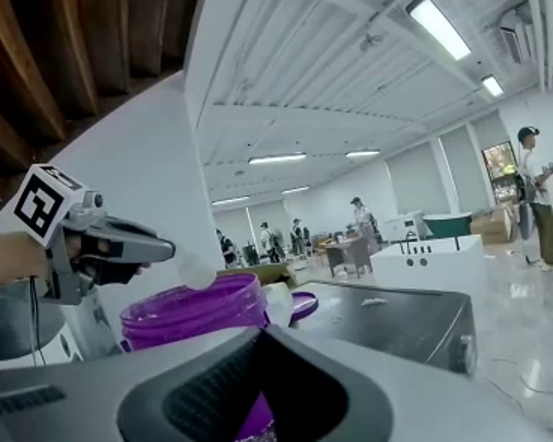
What's the range from the camera to point column 436, row 200?
A. 19.40m
B. 4.33m
C. 7.14m
D. 11.77m
B. 4.33m
Need depth of the tub @ column 194, row 311 from the camera.
A. 0.84m
B. 1.81m
C. 0.18m
D. 0.39m
C. 0.18m
In this image, is point column 343, row 20 over 3m away from the camera?
A. No
B. Yes
A. No
How far away from the viewer does point column 438, row 69 sit?
A. 1.17m
B. 1.68m
C. 2.40m
D. 3.44m
C. 2.40m
Give an estimate of the distance between the tub @ column 194, row 311 and point column 438, row 69.
A. 3.87m
B. 15.81m
C. 7.82m
D. 1.91m
A. 3.87m
Distance from camera to point column 104, row 176: does it exceed 0.79m?
A. Yes
B. No
A. Yes
Please tell me the depth of point column 293, row 187 as seen from the camera.
A. 4.75m
B. 8.57m
C. 1.46m
D. 2.64m
A. 4.75m
Next: depth of point column 167, row 95 minus depth of point column 361, row 340.
A. 2.26m
B. 1.24m
B. 1.24m
